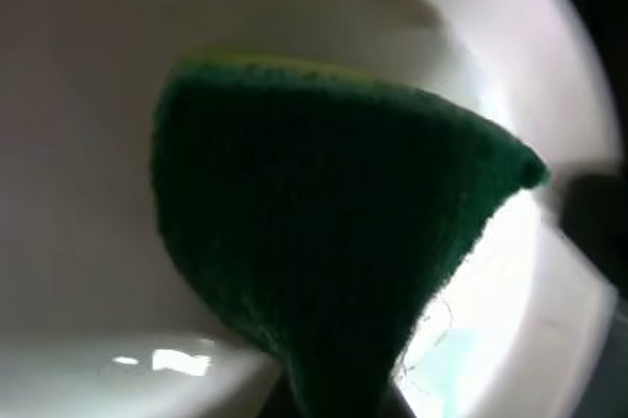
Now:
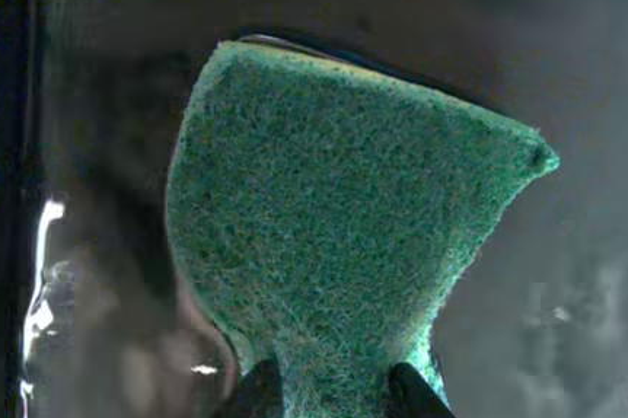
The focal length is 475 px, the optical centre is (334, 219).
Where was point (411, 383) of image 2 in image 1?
on the gripper
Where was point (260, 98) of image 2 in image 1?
moved
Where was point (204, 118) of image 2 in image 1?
moved
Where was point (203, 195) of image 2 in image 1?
moved
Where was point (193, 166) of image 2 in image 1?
moved
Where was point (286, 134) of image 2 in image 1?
moved
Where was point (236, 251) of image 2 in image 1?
moved
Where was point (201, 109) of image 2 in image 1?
moved
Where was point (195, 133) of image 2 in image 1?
moved
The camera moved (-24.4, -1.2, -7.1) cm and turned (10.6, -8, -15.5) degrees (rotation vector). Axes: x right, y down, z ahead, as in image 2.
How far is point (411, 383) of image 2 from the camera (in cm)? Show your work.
In image 1: it moves with the camera, so can't triangulate
Depth ≈ 8.1 cm
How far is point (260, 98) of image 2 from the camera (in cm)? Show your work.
In image 1: it moved, so can't triangulate
Depth ≈ 7.9 cm
